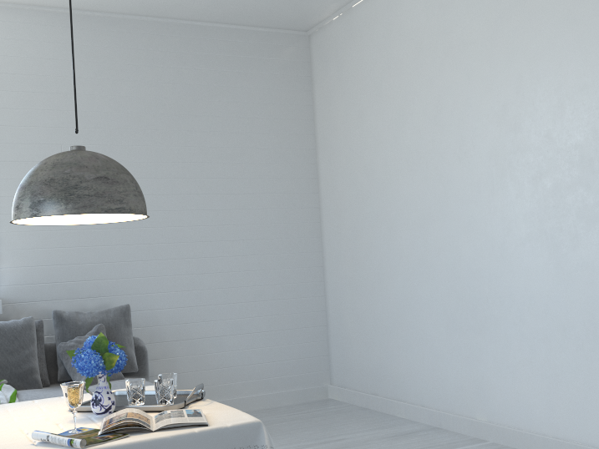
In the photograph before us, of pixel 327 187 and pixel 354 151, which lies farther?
pixel 327 187

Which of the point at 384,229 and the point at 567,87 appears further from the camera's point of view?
the point at 384,229

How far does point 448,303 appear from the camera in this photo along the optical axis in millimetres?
5665

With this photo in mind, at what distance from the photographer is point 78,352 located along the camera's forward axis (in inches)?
127

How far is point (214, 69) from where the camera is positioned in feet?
23.2

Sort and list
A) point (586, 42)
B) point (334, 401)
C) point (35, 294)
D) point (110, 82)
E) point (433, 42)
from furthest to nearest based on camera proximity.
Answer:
point (334, 401), point (110, 82), point (35, 294), point (433, 42), point (586, 42)

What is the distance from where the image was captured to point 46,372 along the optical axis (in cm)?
566

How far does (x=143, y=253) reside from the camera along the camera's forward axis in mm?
6602

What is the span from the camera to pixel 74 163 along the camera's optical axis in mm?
3098

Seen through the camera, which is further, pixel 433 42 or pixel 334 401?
pixel 334 401

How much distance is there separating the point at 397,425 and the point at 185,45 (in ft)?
12.8

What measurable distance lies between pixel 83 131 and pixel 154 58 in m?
0.96

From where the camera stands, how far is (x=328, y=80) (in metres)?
7.21

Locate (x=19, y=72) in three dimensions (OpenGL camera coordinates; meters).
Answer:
(-2.36, 1.29, -6.25)

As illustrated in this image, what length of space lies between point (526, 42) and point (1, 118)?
164 inches

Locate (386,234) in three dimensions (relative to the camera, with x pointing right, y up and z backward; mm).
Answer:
(747, -91, -6390)

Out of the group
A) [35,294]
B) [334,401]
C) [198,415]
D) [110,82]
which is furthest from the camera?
[334,401]

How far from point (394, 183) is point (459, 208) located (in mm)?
862

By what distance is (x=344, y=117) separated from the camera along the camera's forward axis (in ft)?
22.8

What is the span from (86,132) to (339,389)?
3.36 metres

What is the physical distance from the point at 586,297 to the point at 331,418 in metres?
2.66

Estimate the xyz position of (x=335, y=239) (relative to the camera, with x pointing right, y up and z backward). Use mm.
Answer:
(347, -151, -7178)

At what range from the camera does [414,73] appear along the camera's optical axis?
5.97 metres
